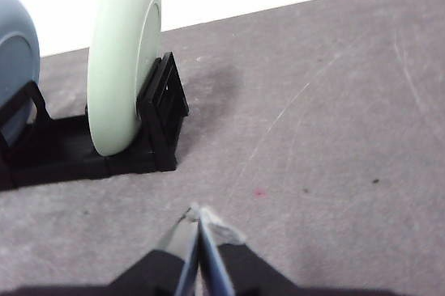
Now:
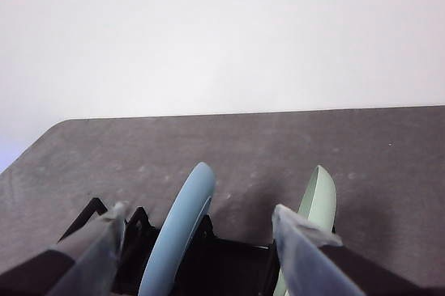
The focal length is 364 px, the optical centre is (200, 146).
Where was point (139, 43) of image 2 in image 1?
out of view
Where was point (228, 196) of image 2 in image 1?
[73, 97]
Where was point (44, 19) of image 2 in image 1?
out of view
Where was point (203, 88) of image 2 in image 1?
[46, 19]
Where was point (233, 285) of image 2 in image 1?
[72, 154]
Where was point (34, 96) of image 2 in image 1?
out of view
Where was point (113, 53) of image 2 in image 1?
out of view
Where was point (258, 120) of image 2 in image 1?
hidden
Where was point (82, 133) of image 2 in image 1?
out of view
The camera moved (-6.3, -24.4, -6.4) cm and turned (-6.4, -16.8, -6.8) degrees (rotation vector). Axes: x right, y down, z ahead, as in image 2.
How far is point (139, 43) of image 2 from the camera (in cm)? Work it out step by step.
Same point in image 1: out of view, so can't triangulate
Estimated depth ~ 83.8 cm
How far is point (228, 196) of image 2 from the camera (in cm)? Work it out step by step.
Same point in image 1: (73, 97)
Lens distortion: small
Without the rotation = (73, 97) rotated by (6.4, 16.8, 6.8) degrees = (192, 50)
Disparity in y = 50 - 196 = -146 px
Pixels from centre = 50 - 146 = -96 px
Depth = (focal length * move down - pixels from centre * move ahead) / disparity = (364 * (-24.4) - (-96) * (-6.4)) / (-146) = (-8881.6 - 614.4) / (-146) = -9496 / (-146) = 65.0 cm
